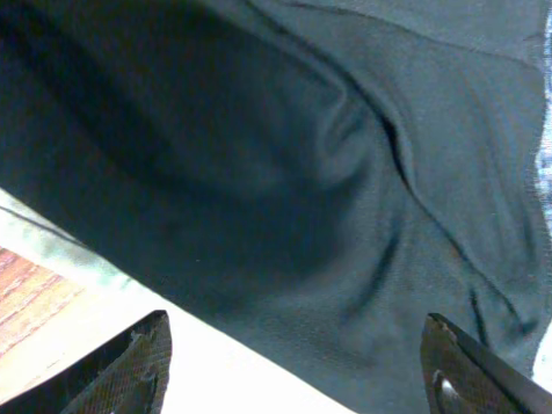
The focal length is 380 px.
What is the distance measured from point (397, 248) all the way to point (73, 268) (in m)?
0.123

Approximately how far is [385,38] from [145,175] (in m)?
0.108

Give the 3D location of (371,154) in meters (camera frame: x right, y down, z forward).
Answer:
(0.038, -0.021, 0.149)

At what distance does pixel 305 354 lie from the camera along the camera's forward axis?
14.7 centimetres

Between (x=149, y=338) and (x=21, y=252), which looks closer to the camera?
(x=149, y=338)

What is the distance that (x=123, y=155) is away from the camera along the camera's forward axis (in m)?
0.134

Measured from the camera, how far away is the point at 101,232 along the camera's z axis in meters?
0.135

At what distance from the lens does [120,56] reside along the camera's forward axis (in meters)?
0.132

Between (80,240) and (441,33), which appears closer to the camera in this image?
(80,240)

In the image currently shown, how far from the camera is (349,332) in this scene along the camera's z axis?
5.74 inches

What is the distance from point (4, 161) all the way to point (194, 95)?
0.066 meters

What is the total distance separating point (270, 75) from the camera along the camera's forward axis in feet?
0.448

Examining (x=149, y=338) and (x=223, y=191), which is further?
(x=223, y=191)

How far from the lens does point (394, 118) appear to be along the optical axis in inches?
5.91

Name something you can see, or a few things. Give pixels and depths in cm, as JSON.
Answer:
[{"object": "black trousers", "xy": [278, 172], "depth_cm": 14.1}]

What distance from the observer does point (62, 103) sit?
5.12 inches

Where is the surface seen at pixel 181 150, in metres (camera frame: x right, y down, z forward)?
(-0.033, -0.020, 0.136)
